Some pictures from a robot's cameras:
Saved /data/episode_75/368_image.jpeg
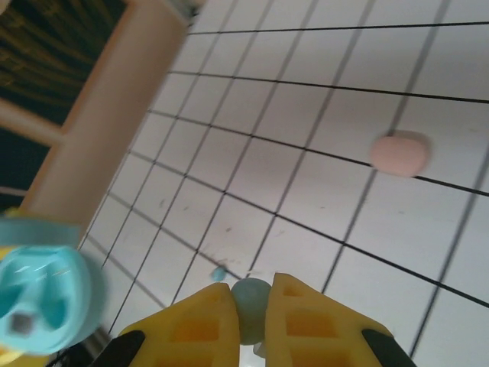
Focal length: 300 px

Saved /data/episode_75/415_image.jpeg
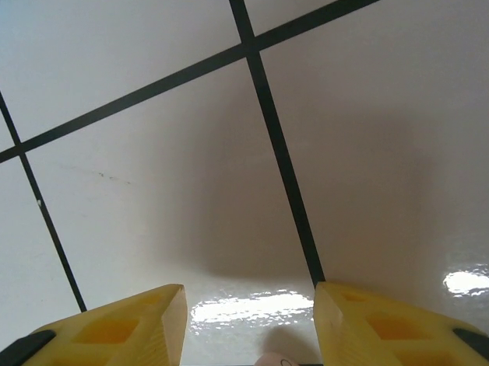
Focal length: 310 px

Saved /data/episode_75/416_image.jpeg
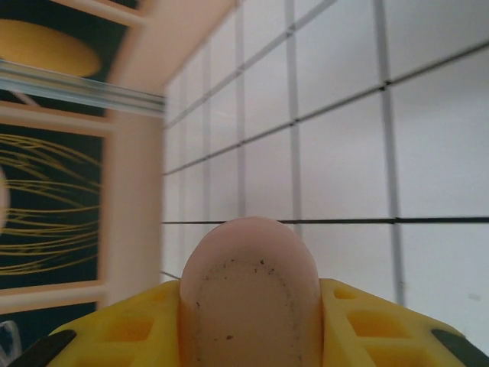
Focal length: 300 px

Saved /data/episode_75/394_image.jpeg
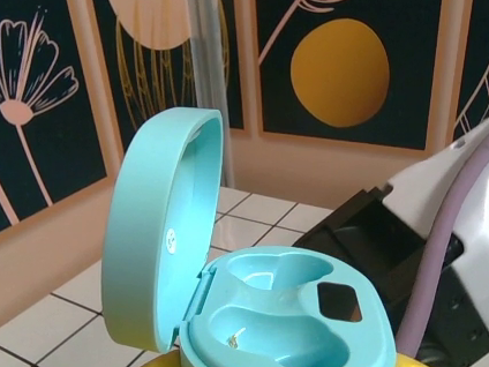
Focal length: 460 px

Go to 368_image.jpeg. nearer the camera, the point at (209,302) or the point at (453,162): The point at (209,302)
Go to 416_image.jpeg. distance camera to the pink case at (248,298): 0.077 metres
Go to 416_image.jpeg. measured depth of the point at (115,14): 0.441 metres
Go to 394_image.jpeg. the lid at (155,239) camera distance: 0.064 metres
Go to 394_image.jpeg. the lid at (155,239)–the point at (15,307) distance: 0.653 metres
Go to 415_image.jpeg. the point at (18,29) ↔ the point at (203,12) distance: 0.072 metres
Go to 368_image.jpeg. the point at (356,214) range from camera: 0.355 metres
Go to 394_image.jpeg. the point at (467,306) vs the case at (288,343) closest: The case at (288,343)
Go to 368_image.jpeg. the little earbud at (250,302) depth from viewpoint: 0.076 metres
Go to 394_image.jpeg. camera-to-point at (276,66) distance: 0.836 metres
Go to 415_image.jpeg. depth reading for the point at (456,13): 0.067 metres
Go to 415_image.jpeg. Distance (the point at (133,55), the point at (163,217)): 0.052 metres
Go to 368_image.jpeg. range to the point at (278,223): 0.407 metres
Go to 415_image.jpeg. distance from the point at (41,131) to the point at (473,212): 0.140 metres
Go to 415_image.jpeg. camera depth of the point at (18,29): 0.107 metres
